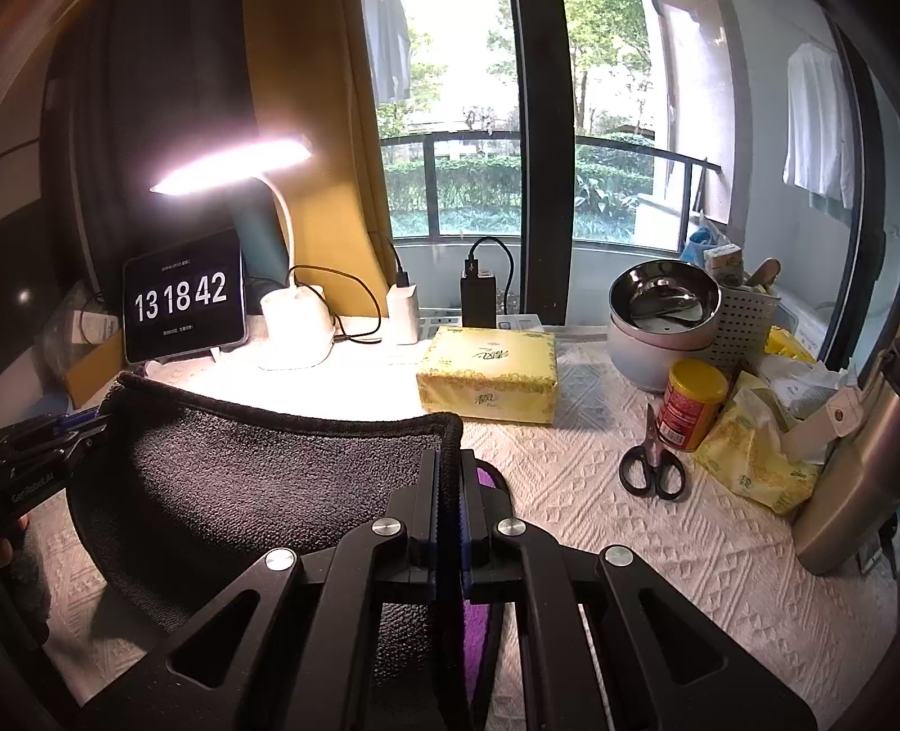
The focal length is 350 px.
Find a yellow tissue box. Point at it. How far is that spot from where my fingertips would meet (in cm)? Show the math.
Where the fingertips would meet: at (448, 462), depth ≈ 12.9 cm
Yellow tissue box: at (473, 371), depth ≈ 28.6 cm
Forward = object depth - fingertip depth = 28.6 - 12.9 = 15.7 cm
Right of the fingertips ≈ 2.2 cm
Down from the fingertips ≈ -3.3 cm
Straight-line distance = sqrt(forward^2 + right^2 + down^2) = sqrt(15.7^2 + 2.2^2 + (-3.3)^2) = 16.2 cm
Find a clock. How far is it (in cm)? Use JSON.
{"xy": [183, 295], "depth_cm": 41.3}
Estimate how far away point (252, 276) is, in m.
0.448
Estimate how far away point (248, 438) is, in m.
0.156
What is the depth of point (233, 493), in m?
0.127
